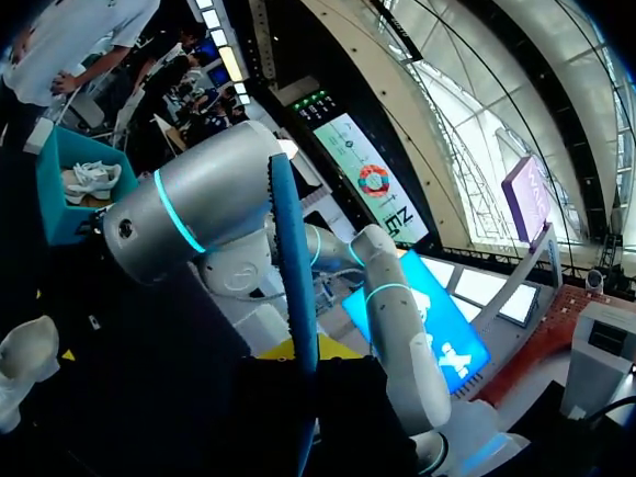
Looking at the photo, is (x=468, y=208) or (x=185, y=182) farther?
(x=468, y=208)

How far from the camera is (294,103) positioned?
6581 mm

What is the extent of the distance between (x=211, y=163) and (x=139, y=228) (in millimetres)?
84

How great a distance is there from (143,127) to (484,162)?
641.5 cm

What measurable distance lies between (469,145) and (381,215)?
11.427ft

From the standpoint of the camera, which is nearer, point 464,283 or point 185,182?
point 185,182

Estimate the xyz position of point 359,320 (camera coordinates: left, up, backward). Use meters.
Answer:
(-0.282, -0.560, -1.498)

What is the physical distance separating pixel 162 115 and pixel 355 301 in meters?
3.11

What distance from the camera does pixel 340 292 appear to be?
597.4cm

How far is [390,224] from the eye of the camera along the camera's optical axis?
699.0 cm

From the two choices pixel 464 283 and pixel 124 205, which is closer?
pixel 124 205

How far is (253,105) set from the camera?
22.334 ft

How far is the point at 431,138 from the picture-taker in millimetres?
5492

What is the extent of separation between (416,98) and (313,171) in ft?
13.41

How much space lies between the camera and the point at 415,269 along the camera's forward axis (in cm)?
152.0

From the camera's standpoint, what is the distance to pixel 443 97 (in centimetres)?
445.7

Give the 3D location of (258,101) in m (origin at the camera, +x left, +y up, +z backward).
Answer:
(2.040, 4.771, -6.853)

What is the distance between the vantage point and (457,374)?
1154mm

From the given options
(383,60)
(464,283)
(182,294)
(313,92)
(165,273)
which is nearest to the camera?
(165,273)

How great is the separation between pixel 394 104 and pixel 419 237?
4.00 metres

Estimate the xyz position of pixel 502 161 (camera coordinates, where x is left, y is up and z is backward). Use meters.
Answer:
(-4.039, 1.710, -3.669)

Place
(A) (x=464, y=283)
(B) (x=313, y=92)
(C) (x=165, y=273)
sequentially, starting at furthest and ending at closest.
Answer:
1. (B) (x=313, y=92)
2. (A) (x=464, y=283)
3. (C) (x=165, y=273)

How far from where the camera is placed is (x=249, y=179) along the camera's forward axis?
0.604ft
